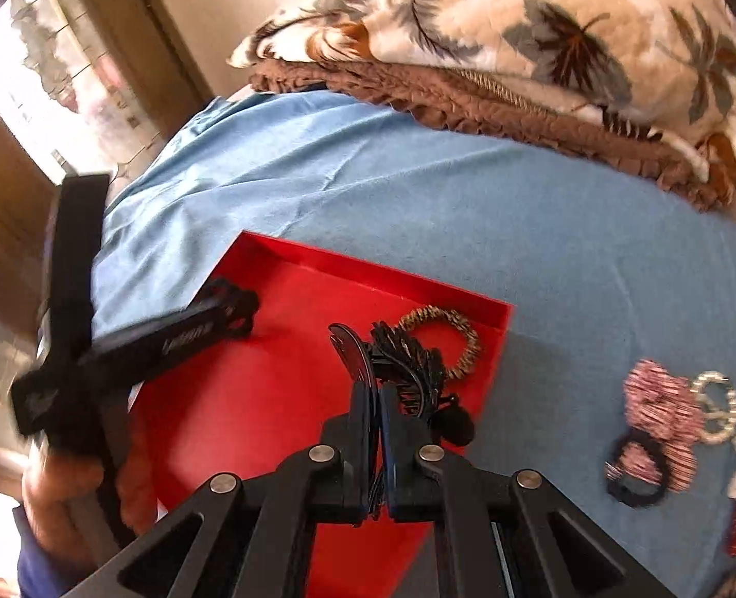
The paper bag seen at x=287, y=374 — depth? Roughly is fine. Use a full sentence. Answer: I can't tell, because I don't see any paper bag.
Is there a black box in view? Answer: no
i need the depth for the red box seen at x=250, y=416
Roughly is fine. Use a full sentence. Answer: The red box seen at x=250, y=416 appears at a camera distance of 21 cm.
From the camera, how far is the brown-gold scrunchie? Roughly is fine. Use a full sentence. Answer: From the look of it, the brown-gold scrunchie is 22 cm from the camera.
Do you have the blue cloth in sight? Answer: yes
